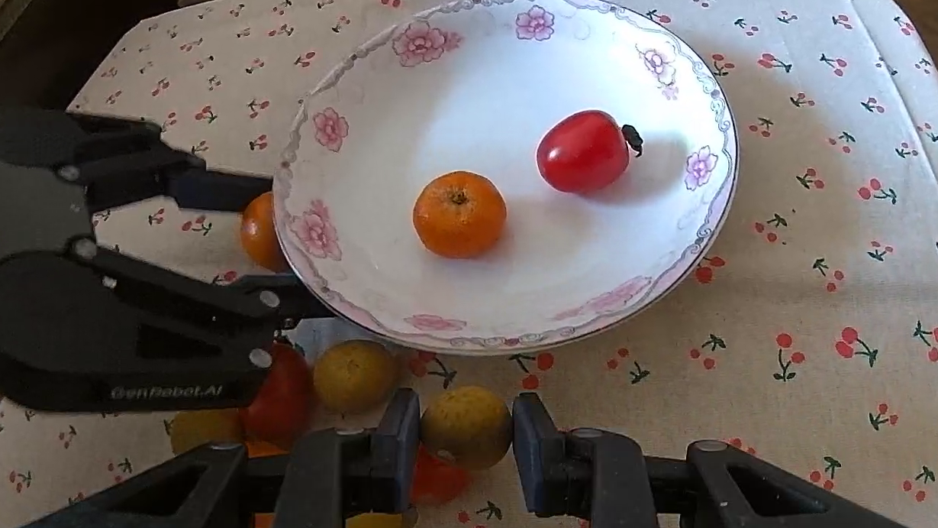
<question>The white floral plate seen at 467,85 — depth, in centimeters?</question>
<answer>Depth: 26.5 centimeters.</answer>
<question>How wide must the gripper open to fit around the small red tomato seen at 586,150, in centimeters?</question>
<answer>It's about 3.5 centimeters across.</answer>
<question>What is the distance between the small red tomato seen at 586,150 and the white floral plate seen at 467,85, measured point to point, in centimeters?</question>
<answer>approx 8.6 centimeters</answer>
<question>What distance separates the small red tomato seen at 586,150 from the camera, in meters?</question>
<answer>0.206 meters or so.</answer>
